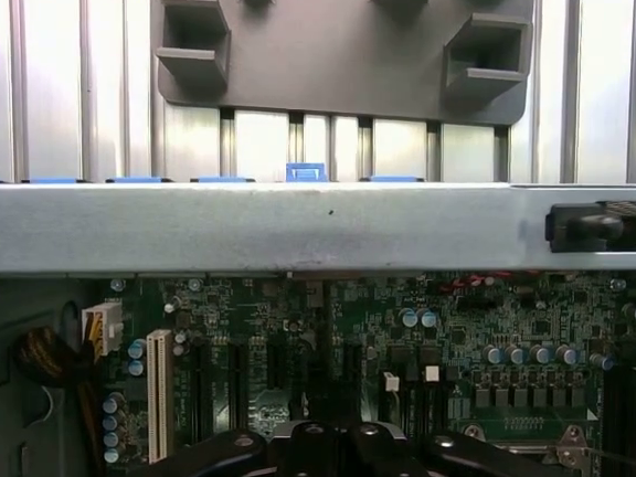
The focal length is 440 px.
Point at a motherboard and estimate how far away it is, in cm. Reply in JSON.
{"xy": [498, 358], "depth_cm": 22.8}
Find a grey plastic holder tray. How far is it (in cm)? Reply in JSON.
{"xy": [417, 52], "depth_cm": 24.5}
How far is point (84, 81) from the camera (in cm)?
24.6
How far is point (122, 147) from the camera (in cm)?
24.8
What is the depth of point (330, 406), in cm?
23.0
